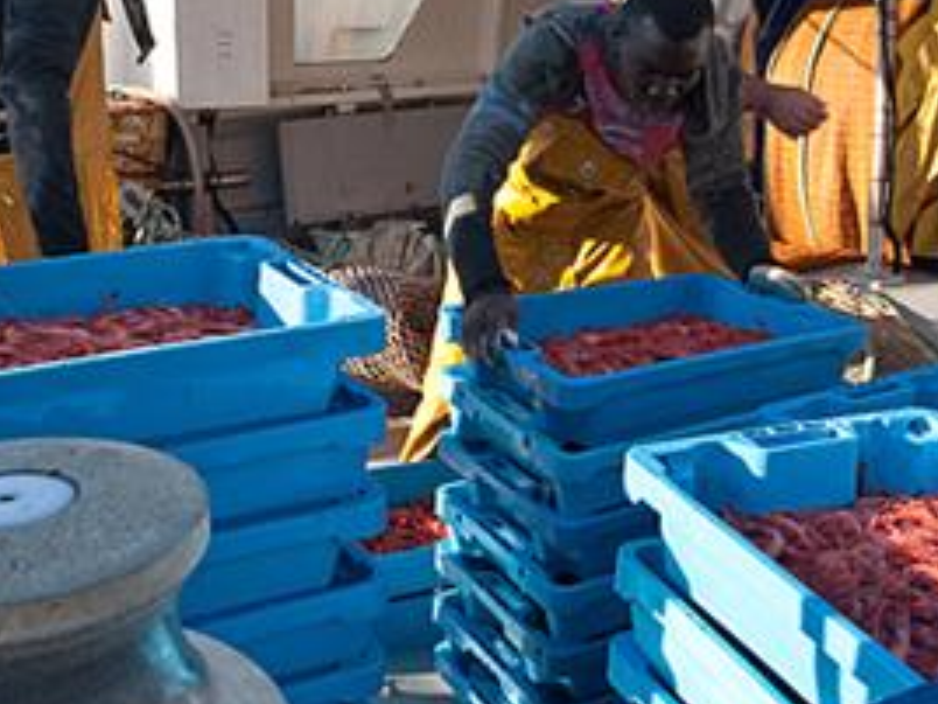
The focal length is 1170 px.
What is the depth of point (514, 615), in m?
2.216
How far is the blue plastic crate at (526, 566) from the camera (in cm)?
210.9
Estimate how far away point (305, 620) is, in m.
2.018
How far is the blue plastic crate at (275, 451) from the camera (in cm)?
191.3
